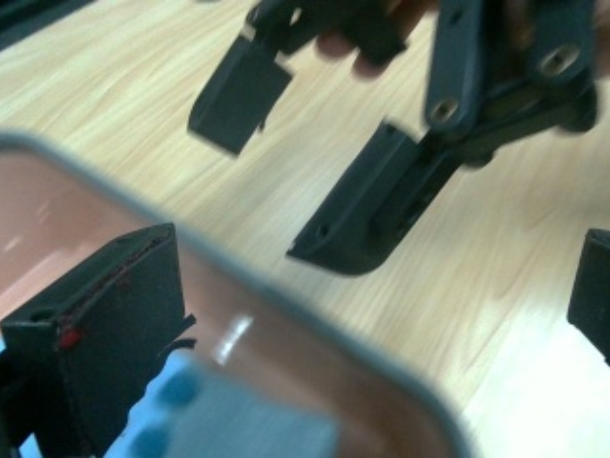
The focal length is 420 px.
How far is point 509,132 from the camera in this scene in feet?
0.285

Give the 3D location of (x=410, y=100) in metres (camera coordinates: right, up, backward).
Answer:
(0.089, 0.108, -0.342)

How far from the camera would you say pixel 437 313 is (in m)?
0.235

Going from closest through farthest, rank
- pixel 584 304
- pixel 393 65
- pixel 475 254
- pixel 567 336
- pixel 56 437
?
pixel 56 437
pixel 584 304
pixel 567 336
pixel 475 254
pixel 393 65

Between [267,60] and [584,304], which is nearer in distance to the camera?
[584,304]

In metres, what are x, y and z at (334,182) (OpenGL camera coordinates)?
(0.022, 0.033, -0.295)

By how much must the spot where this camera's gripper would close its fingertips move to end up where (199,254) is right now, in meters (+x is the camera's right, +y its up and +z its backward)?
(-0.061, -0.003, -0.061)

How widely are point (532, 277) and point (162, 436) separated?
0.733ft

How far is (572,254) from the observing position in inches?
9.89

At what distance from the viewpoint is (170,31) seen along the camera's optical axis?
41.4 cm

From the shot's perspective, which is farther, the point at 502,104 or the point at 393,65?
the point at 393,65

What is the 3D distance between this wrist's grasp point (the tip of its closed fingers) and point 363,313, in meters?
0.133

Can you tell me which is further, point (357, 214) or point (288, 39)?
point (288, 39)

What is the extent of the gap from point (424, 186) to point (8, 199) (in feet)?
0.759

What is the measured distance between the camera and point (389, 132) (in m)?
0.094

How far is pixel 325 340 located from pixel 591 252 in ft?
0.300

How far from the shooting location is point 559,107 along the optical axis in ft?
0.264

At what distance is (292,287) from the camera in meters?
0.250

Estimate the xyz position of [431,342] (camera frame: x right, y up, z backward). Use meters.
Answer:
(0.071, -0.063, -0.226)

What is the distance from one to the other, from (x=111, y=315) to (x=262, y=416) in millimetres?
162

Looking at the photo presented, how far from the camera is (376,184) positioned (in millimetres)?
93

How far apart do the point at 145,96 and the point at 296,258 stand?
313 mm

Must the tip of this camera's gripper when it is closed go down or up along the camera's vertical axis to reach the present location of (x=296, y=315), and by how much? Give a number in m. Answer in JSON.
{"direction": "down", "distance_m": 0.024}

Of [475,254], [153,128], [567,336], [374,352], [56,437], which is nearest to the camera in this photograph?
[56,437]

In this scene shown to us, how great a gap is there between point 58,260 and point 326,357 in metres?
0.198

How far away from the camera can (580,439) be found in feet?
0.633

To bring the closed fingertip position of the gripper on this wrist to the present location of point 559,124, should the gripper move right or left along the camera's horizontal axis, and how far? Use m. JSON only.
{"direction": "right", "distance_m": 0.036}
